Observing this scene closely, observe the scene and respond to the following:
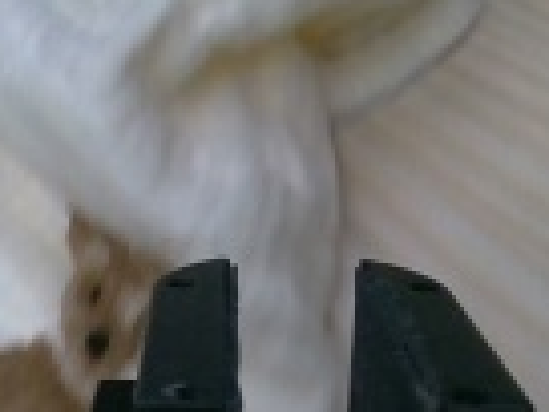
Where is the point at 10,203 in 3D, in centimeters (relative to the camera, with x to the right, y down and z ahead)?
(-5.5, 0.0, 17.8)

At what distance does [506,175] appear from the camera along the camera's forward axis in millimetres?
179

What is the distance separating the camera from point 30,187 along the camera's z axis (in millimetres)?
180

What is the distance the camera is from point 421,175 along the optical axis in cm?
17.9

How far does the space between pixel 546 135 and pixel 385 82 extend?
1.37 inches

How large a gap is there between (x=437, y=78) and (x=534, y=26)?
0.027 metres

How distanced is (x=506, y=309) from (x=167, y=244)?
0.206 ft

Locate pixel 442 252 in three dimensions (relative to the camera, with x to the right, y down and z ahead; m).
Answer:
(0.031, 0.009, 0.169)

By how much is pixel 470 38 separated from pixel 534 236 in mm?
52

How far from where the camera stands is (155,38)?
172mm

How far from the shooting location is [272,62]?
0.181 metres

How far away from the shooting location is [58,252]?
0.561 ft

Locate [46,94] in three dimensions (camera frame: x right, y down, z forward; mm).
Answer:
(-44, -21, 169)

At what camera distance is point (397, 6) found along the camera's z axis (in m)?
0.193

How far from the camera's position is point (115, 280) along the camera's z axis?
16.2cm

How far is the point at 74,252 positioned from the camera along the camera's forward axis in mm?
170
